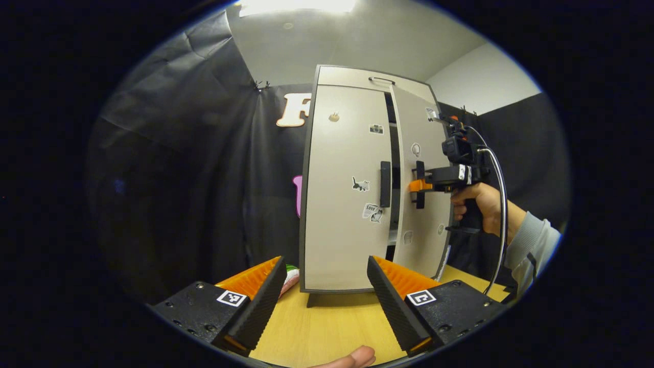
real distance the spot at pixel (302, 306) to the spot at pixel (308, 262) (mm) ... 261
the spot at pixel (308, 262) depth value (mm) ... 432
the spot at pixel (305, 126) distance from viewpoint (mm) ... 881
